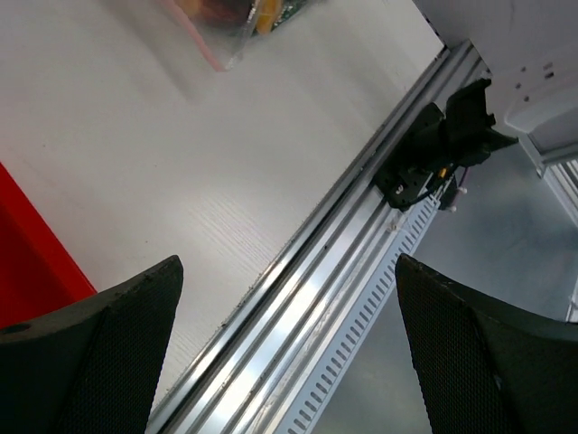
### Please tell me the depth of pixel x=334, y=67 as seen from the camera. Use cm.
49.8 cm.

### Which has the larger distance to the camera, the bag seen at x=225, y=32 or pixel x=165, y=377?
The bag seen at x=225, y=32.

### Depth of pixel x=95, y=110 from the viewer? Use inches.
13.3 in.

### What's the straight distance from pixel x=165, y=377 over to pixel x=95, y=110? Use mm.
262 mm.

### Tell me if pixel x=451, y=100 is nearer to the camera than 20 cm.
No.

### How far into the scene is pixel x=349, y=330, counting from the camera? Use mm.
433 mm.

